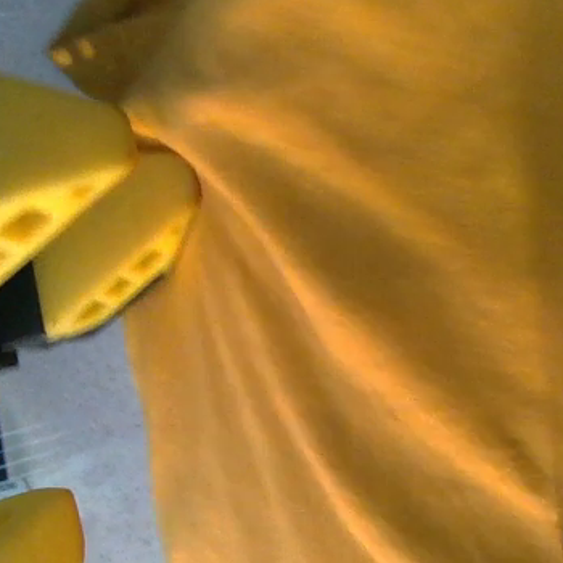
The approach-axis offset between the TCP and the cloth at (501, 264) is 1.1 in.
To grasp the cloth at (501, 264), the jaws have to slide right.
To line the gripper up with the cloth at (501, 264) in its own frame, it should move 1.2 in to the right and 1.2 in up.
